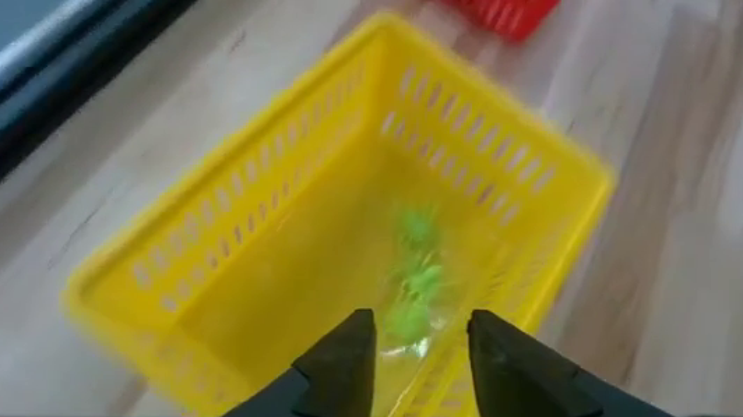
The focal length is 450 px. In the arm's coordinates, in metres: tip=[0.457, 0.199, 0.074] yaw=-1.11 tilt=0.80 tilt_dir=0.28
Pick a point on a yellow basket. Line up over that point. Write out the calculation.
Yellow basket: at (285, 209)
Where the gripper would land: (375, 384)
Offset right in the image ≈ -0.041 m
Offset up in the image ≈ 0.068 m
Image right, in the arm's axes = (cos(yaw), sin(yaw)) = (cos(-1.11), sin(-1.11)) = (0.445, -0.896)
Image up, in the arm's axes = (-sin(yaw), cos(yaw)) = (0.896, 0.445)
Move = offset right × image right + offset up × image up = -0.041 × (0.445, -0.896) + 0.068 × (0.896, 0.445) = (0.043, 0.067) m
Goal = tip + move = (0.457, 0.199) + (0.043, 0.067) = (0.500, 0.266) m
Length of the move = √(0.043² + 0.067²) = 0.080 m
Lined up to begin with (within 0.02 m)? 0.080 ≥ 0.02, so no
